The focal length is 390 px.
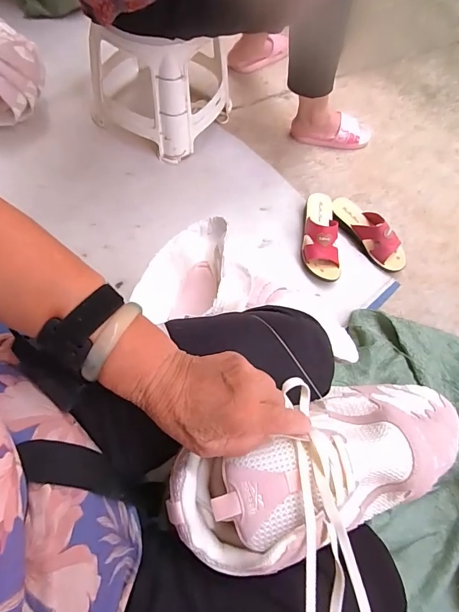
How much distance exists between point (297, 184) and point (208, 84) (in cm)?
39.6

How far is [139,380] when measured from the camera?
0.947ft

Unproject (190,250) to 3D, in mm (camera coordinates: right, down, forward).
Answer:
(-60, -88, 595)

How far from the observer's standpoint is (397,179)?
1.04 meters

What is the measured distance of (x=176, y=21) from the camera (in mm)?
676

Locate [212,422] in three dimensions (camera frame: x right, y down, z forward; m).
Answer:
(-0.012, 0.081, 0.283)

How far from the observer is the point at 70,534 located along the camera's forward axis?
0.932ft

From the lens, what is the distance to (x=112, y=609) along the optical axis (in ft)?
1.02

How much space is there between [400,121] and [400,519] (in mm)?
1057

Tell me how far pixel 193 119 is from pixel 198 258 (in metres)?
0.51

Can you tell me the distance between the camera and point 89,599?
0.28 m

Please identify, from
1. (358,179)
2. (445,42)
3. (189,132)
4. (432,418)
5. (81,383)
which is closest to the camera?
(81,383)

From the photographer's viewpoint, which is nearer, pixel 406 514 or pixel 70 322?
pixel 70 322

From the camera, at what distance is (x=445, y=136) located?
111.3cm

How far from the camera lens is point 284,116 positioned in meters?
1.08

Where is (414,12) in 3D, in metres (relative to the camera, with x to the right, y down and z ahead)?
(0.710, -1.128, 1.370)

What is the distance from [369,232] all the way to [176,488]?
2.507 ft

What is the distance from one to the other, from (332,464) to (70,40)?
1316mm

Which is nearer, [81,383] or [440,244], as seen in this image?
[81,383]

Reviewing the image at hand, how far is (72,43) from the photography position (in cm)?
108.9

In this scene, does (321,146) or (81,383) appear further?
(321,146)

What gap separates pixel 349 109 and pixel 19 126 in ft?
3.02

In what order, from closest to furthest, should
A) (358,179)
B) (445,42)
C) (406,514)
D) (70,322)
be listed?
(70,322) → (406,514) → (358,179) → (445,42)
